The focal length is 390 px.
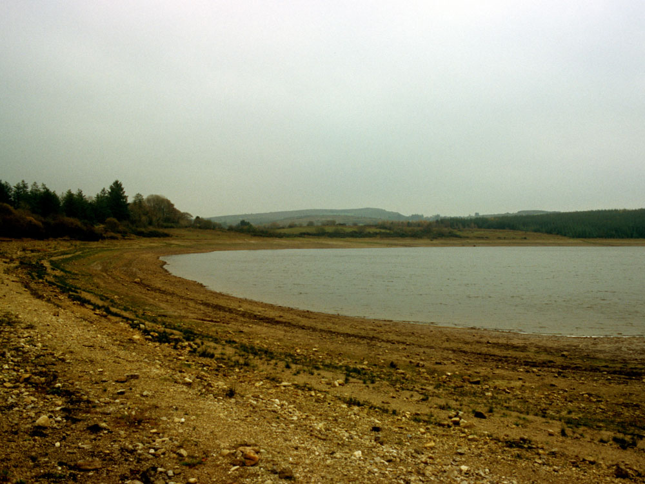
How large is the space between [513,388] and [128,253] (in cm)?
4109

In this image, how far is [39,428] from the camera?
14.6ft

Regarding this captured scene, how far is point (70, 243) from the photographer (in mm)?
41125

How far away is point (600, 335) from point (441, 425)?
13030 millimetres

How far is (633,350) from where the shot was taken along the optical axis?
1327 centimetres

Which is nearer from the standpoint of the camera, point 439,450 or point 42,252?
point 439,450

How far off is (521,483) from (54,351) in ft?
24.7

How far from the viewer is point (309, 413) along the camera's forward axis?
6293mm

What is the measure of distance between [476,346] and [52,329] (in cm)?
1212

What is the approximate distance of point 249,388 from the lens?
7.18m

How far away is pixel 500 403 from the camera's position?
794cm

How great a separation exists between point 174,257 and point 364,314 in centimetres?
3736

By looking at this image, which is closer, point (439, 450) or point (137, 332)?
point (439, 450)

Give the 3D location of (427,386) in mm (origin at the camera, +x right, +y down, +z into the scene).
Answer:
(2341, 3201, 8742)

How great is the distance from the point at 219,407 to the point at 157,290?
1608cm

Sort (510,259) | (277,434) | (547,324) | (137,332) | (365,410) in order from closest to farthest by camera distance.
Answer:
(277,434), (365,410), (137,332), (547,324), (510,259)

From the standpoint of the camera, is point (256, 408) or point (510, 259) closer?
point (256, 408)

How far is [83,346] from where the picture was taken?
7.54 metres

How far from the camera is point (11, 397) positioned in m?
4.98

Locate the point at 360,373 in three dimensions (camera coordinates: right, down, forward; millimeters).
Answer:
(889, 3091, 9273)

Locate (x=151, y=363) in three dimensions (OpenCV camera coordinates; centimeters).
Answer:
(-328, 233, 757)

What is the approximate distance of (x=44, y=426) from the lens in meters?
4.50

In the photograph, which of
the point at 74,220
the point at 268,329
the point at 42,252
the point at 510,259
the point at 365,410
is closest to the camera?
the point at 365,410
